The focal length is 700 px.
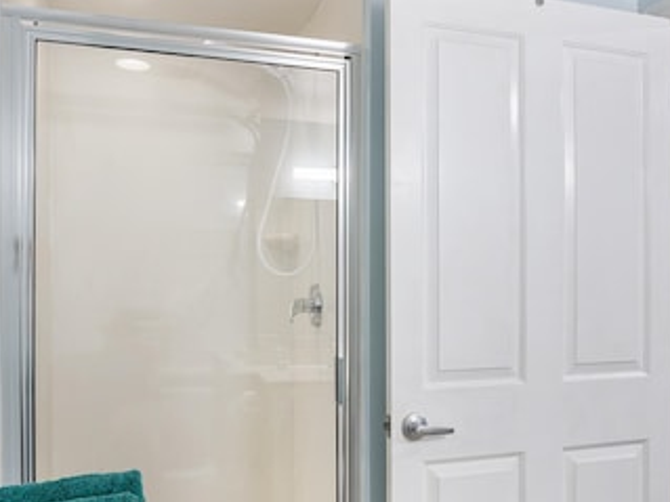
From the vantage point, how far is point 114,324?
201 centimetres

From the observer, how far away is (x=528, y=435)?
6.27 feet

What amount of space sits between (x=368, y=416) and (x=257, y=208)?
0.70 m

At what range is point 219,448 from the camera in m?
2.22

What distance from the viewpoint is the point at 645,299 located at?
2023 mm

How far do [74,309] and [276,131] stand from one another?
2.46ft

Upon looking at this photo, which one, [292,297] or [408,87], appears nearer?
[408,87]

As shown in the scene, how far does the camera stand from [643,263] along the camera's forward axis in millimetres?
2017

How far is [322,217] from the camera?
2.09 m

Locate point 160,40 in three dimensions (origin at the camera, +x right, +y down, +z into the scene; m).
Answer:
(-0.47, -0.57, 1.92)

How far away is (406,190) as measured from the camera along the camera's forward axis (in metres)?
1.83

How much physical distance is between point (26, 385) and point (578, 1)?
6.42 feet

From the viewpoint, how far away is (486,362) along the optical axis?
1.88 meters

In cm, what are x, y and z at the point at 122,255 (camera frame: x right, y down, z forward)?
(-59, 1, 201)

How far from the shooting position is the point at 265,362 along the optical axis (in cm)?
218

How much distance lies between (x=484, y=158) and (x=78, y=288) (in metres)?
1.16

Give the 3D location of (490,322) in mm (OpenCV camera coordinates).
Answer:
(429, 195, 1878)

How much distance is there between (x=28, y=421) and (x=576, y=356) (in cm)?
147

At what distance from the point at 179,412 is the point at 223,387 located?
5.7 inches
